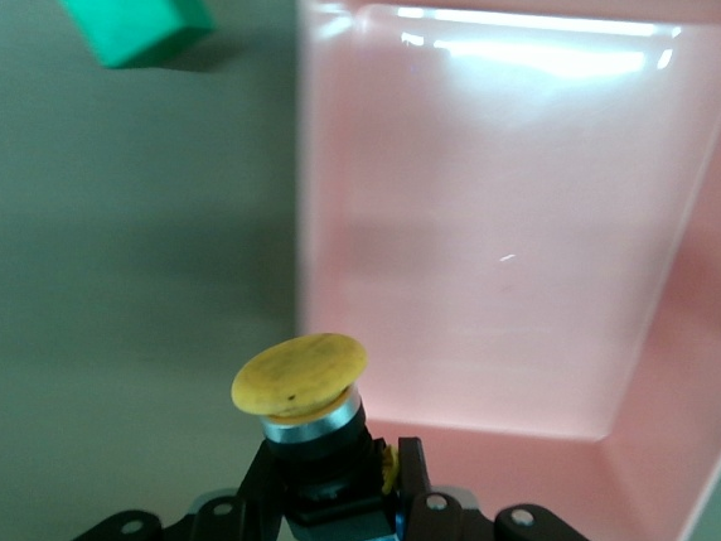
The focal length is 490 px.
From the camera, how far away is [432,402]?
0.386m

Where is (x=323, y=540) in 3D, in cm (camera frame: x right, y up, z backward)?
(-1.1, -7.7, -13.6)

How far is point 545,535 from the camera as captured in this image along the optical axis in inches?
3.89

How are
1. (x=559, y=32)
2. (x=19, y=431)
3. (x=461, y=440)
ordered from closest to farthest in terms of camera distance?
(x=559, y=32) < (x=461, y=440) < (x=19, y=431)

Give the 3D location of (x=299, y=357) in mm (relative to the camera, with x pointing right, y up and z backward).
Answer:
(-18, -26, -146)

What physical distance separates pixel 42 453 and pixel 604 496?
0.484m

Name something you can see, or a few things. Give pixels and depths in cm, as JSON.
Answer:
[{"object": "green cube", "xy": [132, 19], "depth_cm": 24.7}, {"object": "cap", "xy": [299, 373], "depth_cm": 13.5}, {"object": "tray", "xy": [497, 269], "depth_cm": 33.4}]

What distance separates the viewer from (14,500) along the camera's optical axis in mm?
483

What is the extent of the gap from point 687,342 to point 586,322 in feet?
0.208

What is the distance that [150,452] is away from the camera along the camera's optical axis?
43.8 cm

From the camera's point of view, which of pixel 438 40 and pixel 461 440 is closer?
pixel 438 40

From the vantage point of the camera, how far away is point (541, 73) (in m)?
0.281

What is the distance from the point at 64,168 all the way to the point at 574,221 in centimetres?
34.2

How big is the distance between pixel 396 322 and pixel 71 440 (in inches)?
12.68

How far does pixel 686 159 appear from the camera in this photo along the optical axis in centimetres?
29.1

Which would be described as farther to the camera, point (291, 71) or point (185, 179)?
point (185, 179)

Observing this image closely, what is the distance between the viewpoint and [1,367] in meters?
0.413

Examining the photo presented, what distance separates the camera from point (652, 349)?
13.20 inches
